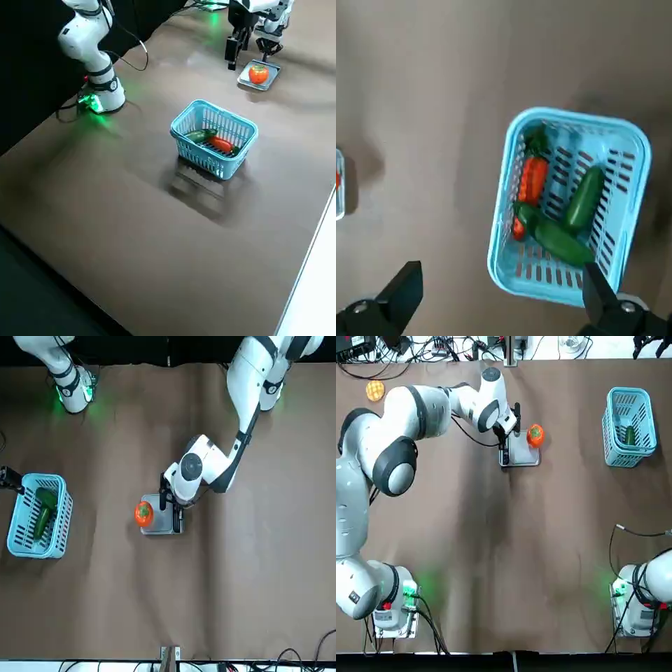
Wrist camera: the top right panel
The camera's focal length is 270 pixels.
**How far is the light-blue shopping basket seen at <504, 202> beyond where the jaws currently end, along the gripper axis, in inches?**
Along the gripper's pointing direction, the light-blue shopping basket seen at <504, 202> lies ahead of the fingertips by 9.6 in.

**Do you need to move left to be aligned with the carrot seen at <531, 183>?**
No.

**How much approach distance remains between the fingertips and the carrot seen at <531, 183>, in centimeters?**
Ignoring sideways offset, the carrot seen at <531, 183> is ahead of the fingertips along the approach axis by 34.1 cm.

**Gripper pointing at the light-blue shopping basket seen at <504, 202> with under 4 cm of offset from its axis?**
Yes.

